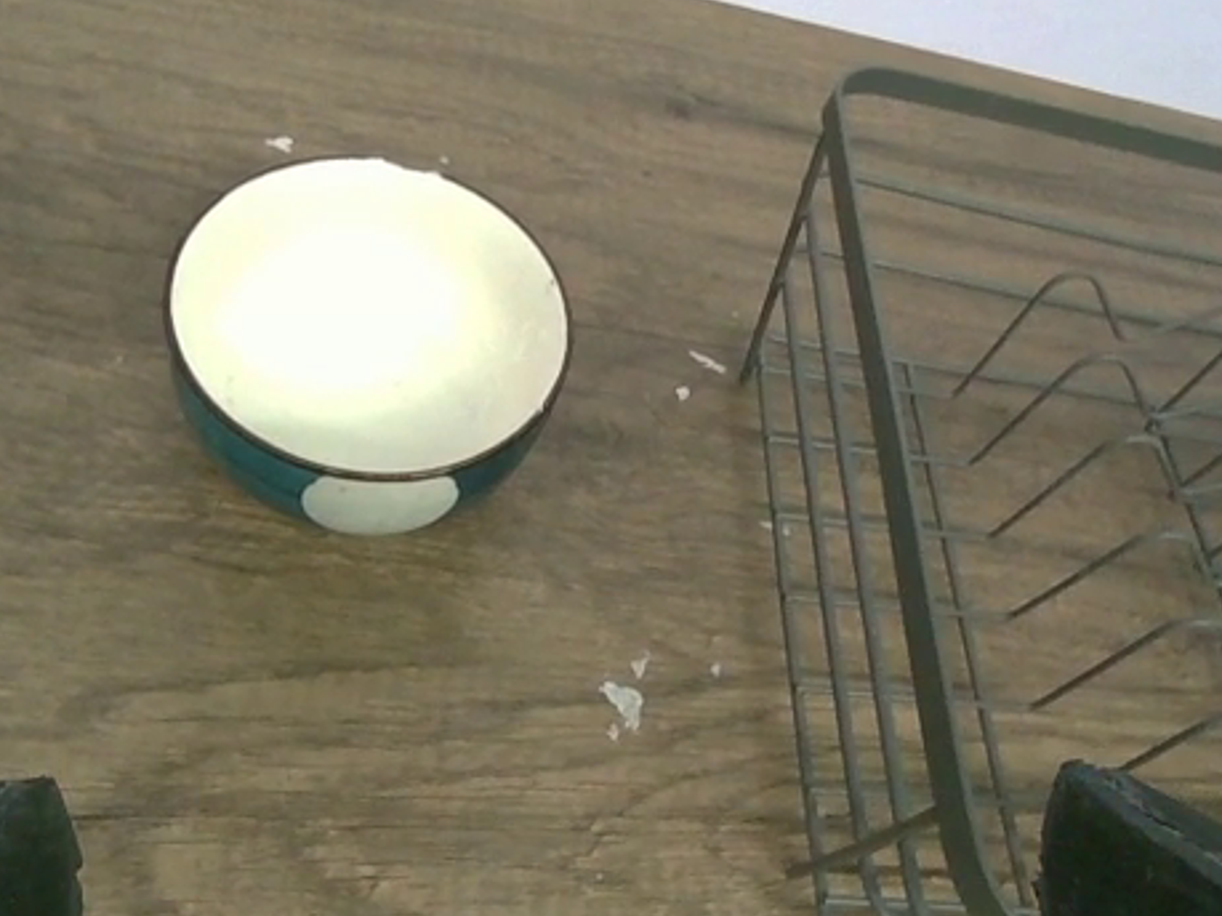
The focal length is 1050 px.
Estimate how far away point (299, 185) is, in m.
0.310
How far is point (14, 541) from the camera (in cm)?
29.5
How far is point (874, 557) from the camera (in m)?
0.360
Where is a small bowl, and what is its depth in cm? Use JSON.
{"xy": [366, 315], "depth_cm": 34.0}
